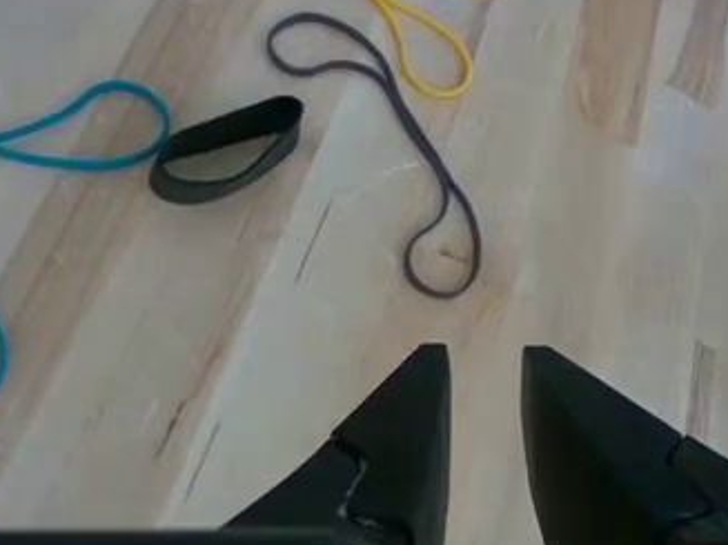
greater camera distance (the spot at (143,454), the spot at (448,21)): the spot at (448,21)
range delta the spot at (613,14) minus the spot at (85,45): 92 millimeters
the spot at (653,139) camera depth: 332 millimeters
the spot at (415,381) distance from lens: 91 millimeters
